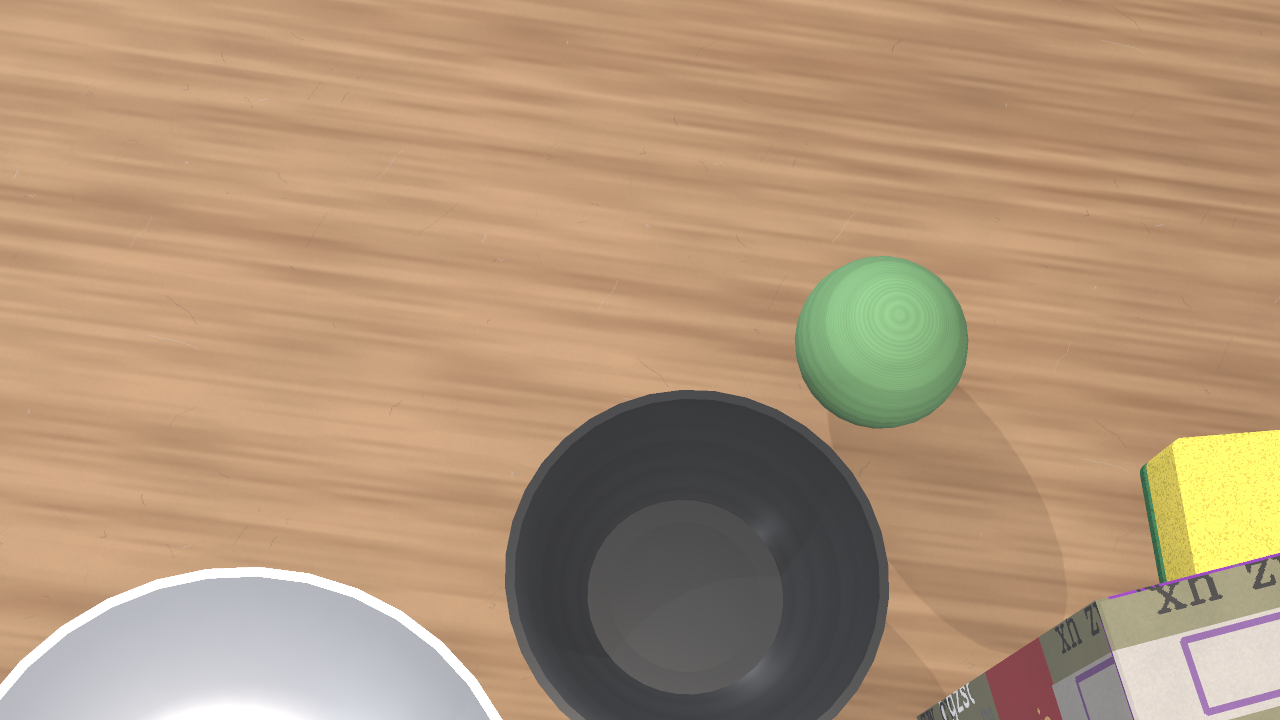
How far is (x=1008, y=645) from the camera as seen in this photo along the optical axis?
728 mm

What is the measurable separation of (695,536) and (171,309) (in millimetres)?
190

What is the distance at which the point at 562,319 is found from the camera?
746 millimetres

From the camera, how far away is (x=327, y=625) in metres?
0.680

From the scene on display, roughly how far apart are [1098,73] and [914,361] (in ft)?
0.533

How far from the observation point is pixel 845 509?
706 millimetres

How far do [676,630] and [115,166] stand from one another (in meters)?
0.246

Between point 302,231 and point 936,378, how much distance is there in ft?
0.718

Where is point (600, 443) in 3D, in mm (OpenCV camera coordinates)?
(-13, 27, 705)

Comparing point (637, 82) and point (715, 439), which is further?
point (637, 82)

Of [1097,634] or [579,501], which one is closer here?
[1097,634]

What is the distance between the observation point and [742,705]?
0.702 metres

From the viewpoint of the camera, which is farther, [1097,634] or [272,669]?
[272,669]

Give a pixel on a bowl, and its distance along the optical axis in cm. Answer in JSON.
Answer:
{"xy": [696, 566], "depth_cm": 72.1}

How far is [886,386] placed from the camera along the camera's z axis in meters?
0.700

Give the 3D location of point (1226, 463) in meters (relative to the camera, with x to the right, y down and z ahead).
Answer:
(0.191, 0.034, 0.716)

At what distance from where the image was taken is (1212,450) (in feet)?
2.353

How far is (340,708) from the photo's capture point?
68.9 centimetres
